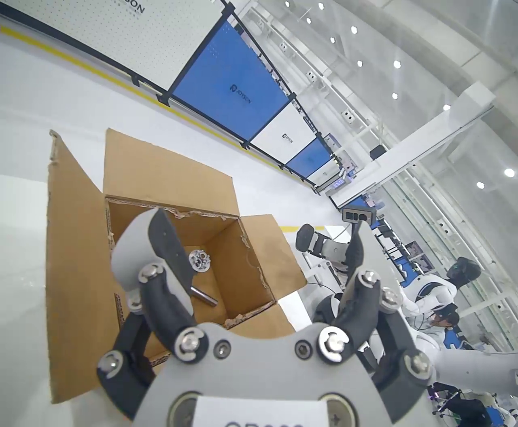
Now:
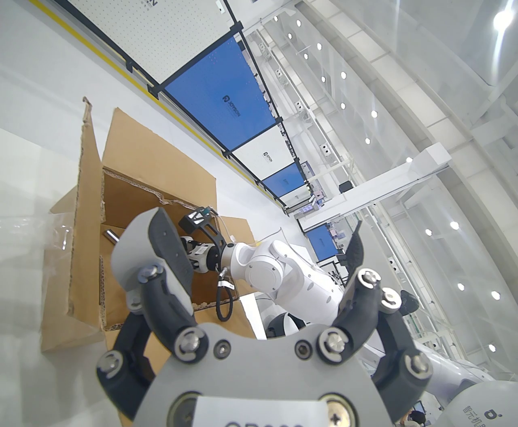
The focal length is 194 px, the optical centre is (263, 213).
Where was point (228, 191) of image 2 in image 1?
[253, 182]
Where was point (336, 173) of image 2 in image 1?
[364, 139]
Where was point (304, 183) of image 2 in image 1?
[330, 157]
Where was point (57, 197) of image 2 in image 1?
hidden
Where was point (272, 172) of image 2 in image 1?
[295, 152]
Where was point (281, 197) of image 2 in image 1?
[309, 177]
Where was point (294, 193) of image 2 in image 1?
[321, 170]
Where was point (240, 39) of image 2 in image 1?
[236, 22]
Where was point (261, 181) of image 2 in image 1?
[285, 164]
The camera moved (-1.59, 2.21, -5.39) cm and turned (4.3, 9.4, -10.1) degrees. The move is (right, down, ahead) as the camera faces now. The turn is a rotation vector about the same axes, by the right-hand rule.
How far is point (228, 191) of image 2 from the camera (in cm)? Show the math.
In image 1: (253, 182)
Lens distortion: small
Without the rotation = (253, 182) rotated by (-4.3, -9.4, 10.1) degrees = (225, 192)
Shift in x = 225 - 228 = -3 px, too small to triangulate
Estimated depth ≈ 287.1 cm
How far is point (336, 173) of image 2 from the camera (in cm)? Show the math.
In image 1: (364, 139)
Lens distortion: small
Without the rotation = (364, 139) rotated by (-4.3, -9.4, 10.1) degrees = (334, 174)
Shift in x = 334 - 336 = -2 px, too small to triangulate
Estimated depth ≈ 811.5 cm
